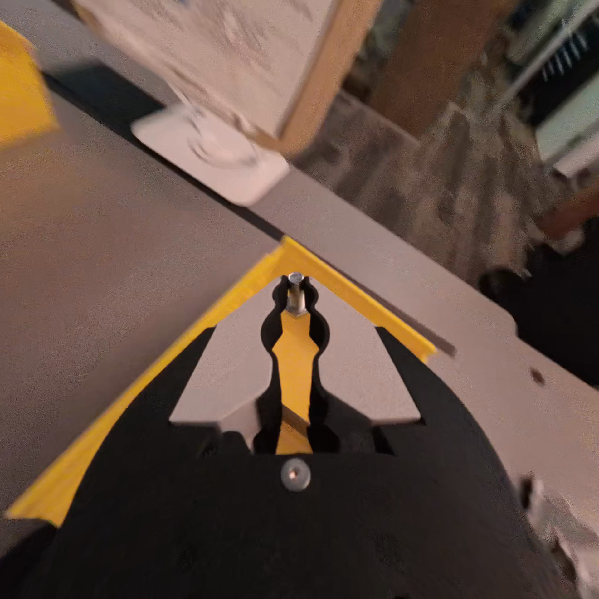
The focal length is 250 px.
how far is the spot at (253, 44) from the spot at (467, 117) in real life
388.9 centimeters

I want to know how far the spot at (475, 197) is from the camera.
Maybe 216.2 centimeters.

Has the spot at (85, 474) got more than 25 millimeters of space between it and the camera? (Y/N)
Y

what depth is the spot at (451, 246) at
175.3 centimeters from the camera.

